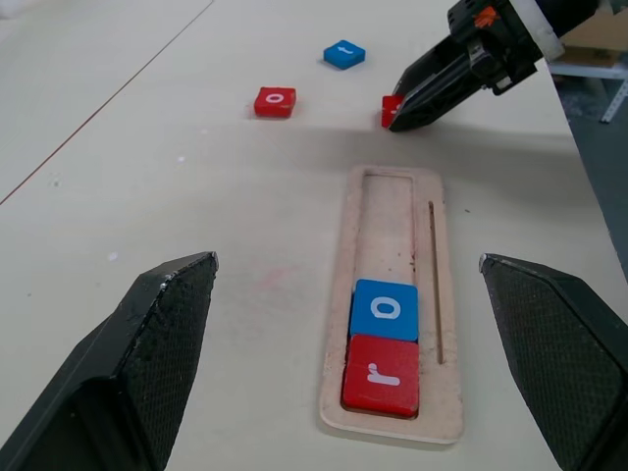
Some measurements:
Prompt: Say the depth of the point at (139, 85). In centimetres, please. Tell me briefly.
Response: The depth of the point at (139, 85) is 34.1 centimetres.

Prompt: Of the point at (369, 139) and the wooden tray at (446, 295), which lies nearer to the camera? Use a full sentence.
Response: In this photo, of the point at (369, 139) and the wooden tray at (446, 295), the one closer to the camera is the wooden tray at (446, 295).

Prompt: What's the z-distance of the point at (532, 308) from the camera? In centimetres, please. Use a full sentence.
Response: The picture puts the point at (532, 308) at a depth of 8.0 centimetres.

Prompt: I'd like to know the distance between the point at (236, 115) and the wooden tray at (446, 295). In centimetres, please. Use a full sentence.
Response: Taking depth into account, the point at (236, 115) and the wooden tray at (446, 295) are 21.6 centimetres apart.

Prompt: Say which is nearer to the lens: the point at (236, 115) or the point at (126, 73). Use a full sentence.
Response: Comparing how far the point at (236, 115) and the point at (126, 73) are from the camera, the nearer is the point at (236, 115).

Prompt: Could you estimate how far the point at (179, 51) is from the camera? In centimetres, please. Use a full sentence.
Response: In this image, the depth of the point at (179, 51) is roughly 38.6 centimetres.

Prompt: At what distance from the camera does the point at (604, 230) appear? In centimetres, please. Use a full sentence.
Response: In camera coordinates, the point at (604, 230) has a depth of 23.3 centimetres.

